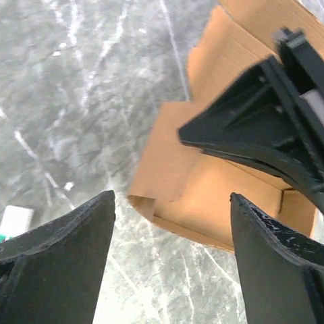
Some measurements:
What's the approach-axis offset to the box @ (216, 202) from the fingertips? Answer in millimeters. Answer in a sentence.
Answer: Along the gripper's pointing direction, the box @ (216, 202) lies ahead of the fingertips by 87 millimeters.
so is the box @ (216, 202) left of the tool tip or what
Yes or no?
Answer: no
